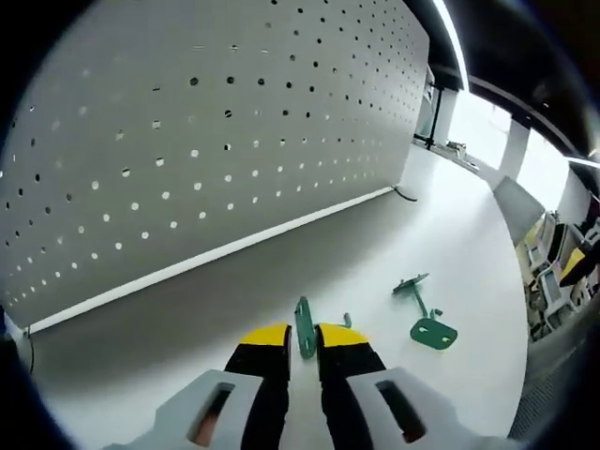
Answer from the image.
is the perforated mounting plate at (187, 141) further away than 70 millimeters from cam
yes
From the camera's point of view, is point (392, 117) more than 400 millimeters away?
no
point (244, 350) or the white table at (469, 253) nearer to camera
point (244, 350)
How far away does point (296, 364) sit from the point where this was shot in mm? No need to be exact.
112
